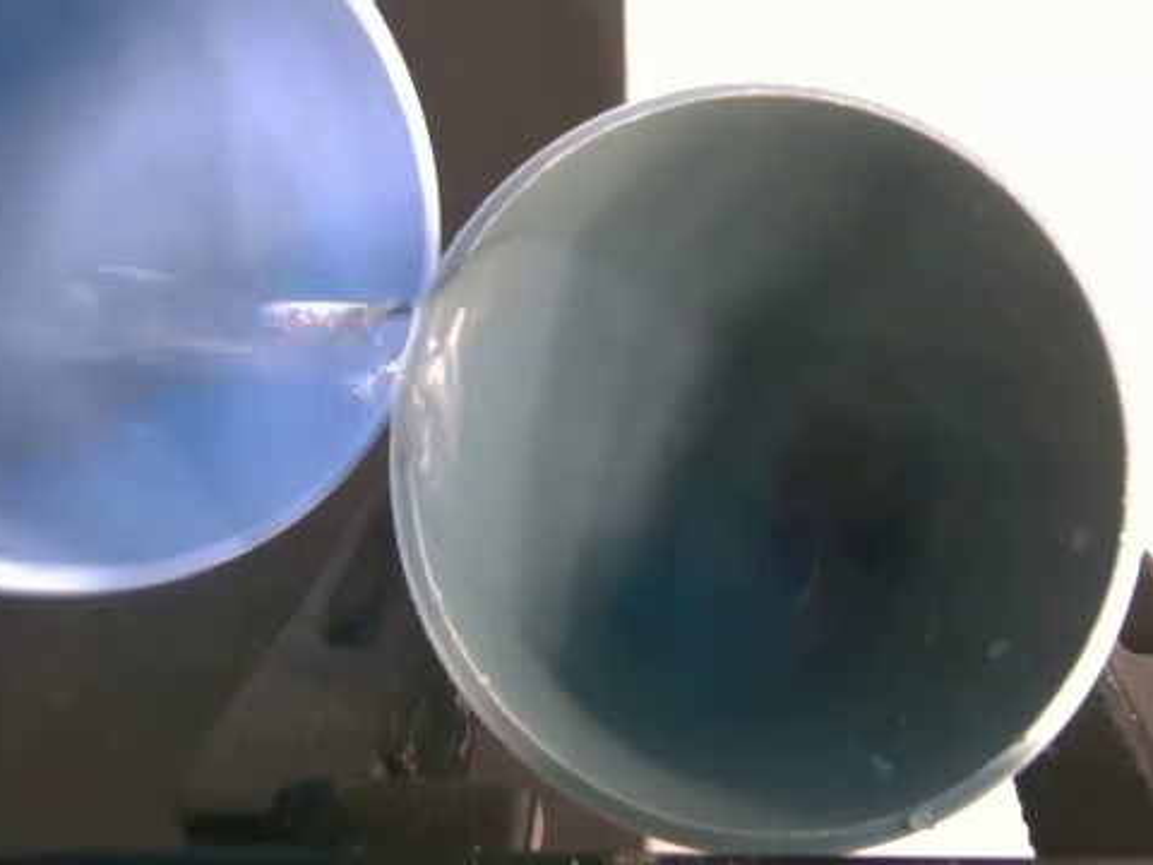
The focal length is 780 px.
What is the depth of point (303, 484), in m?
0.096
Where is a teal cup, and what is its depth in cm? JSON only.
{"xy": [774, 469], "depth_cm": 13.6}
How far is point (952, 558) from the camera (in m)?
0.100
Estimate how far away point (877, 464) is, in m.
0.120
